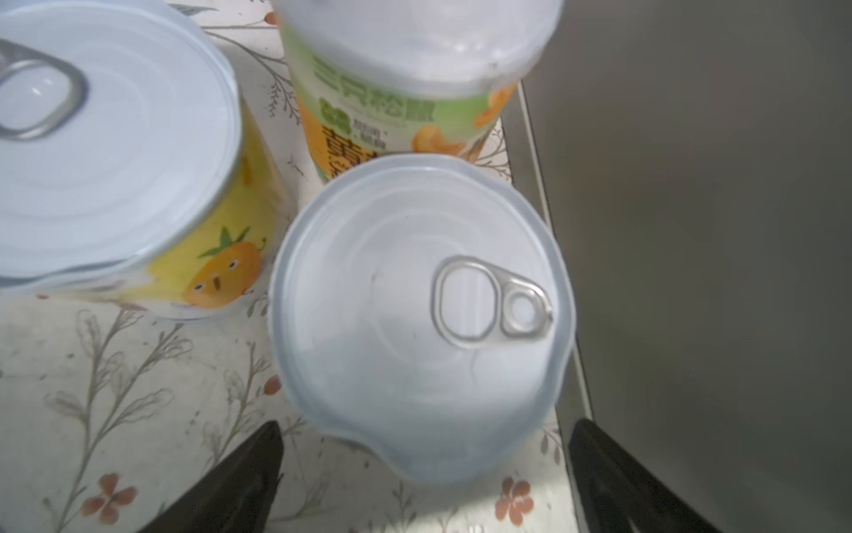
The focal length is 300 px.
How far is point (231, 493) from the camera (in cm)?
7.0
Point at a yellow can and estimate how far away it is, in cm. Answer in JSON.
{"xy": [116, 152], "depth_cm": 6.9}
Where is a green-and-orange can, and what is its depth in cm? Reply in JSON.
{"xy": [405, 69], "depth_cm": 6.4}
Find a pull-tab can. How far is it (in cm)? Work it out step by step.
Pixel: (422, 313)
Edge pixels: (285, 236), (561, 389)
Size in pixels = sqrt((561 - 285)**2 + (389 - 236)**2) = 316 px
Real size ~ 7.5 cm
Distance = focal length * real size / size in pixels = 300 * 7.5 / 316 = 7.1 cm
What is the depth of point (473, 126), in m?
0.083
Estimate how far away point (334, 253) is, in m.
0.072
